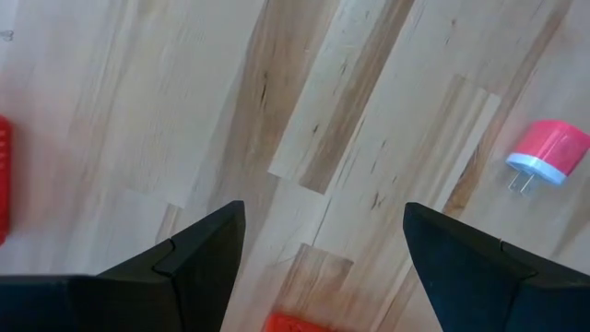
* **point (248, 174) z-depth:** 21.0 cm
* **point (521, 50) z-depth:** 20.3 cm
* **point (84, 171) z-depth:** 20.2 cm
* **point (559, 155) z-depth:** 18.9 cm
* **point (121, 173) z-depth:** 20.4 cm
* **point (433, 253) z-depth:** 8.7 cm
